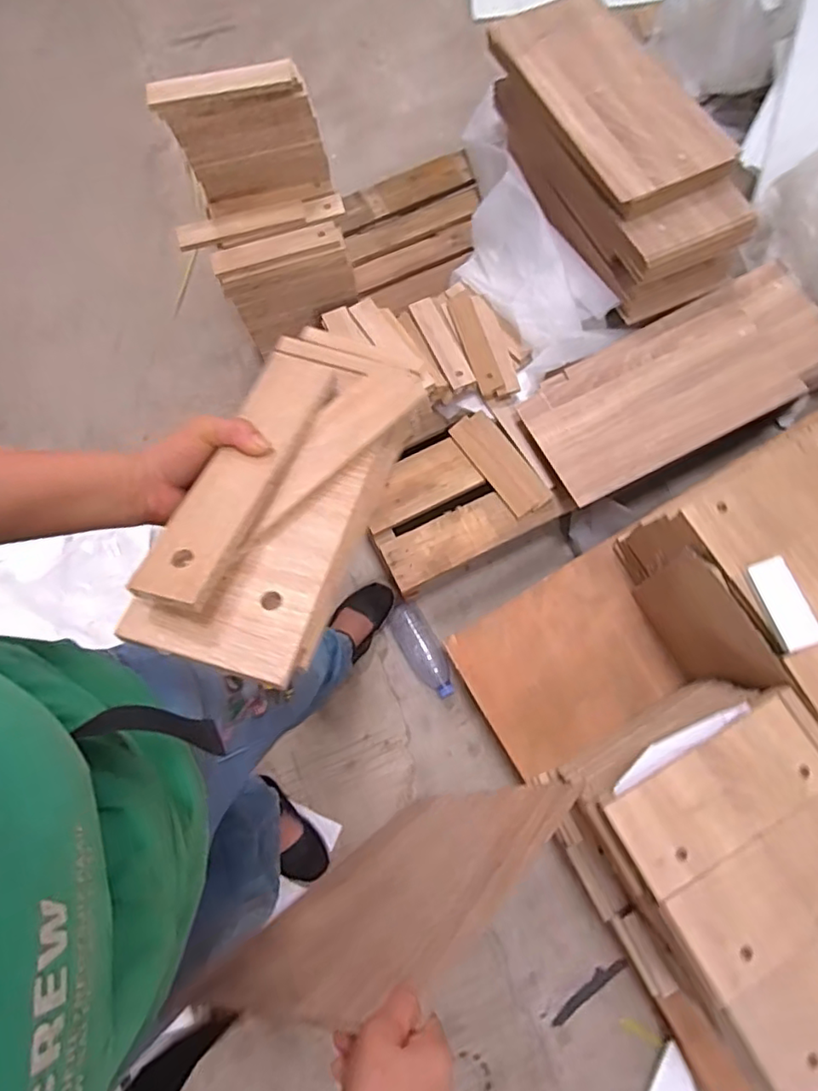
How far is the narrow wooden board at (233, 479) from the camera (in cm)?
45.6
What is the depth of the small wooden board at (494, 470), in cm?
119.2
